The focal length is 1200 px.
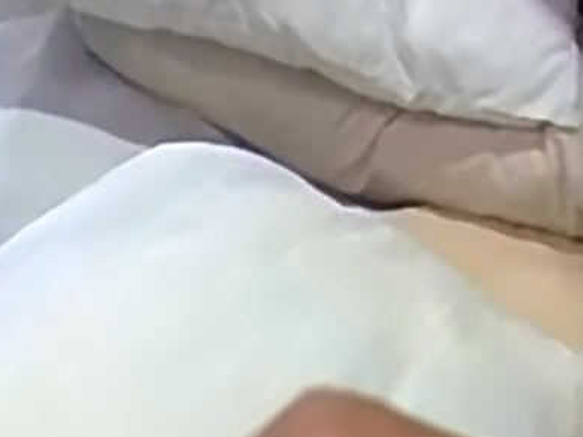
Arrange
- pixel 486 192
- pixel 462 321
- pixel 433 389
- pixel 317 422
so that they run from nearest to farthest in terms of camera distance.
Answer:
pixel 317 422
pixel 433 389
pixel 462 321
pixel 486 192

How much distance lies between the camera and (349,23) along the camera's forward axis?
109.2cm

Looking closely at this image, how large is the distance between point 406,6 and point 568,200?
233 mm

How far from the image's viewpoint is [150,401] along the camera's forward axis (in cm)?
40.0

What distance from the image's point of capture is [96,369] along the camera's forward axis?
0.41 m

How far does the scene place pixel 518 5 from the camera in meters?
1.12

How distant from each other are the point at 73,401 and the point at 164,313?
5.7 cm

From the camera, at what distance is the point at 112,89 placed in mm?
1249

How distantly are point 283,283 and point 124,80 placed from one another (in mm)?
815

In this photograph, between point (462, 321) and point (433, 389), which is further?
point (462, 321)

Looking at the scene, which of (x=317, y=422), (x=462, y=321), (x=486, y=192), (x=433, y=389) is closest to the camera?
(x=317, y=422)

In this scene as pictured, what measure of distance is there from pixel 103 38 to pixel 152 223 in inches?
29.87

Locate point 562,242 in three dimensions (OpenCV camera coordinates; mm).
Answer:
(253, 23, 1136)

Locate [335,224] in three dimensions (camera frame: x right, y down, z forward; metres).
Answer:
(0.019, 0.003, 0.535)

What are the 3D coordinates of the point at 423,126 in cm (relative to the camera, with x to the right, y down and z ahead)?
(12.5, -8.8, 115.4)

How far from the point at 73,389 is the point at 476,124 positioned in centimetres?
76.6

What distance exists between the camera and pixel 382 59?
1.09 meters

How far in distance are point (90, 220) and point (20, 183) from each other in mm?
649

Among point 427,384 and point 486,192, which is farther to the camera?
point 486,192

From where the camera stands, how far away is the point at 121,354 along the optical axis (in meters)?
0.42

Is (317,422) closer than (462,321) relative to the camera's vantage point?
Yes

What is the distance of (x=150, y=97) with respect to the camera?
1256 millimetres

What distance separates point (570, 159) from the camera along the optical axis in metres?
1.10
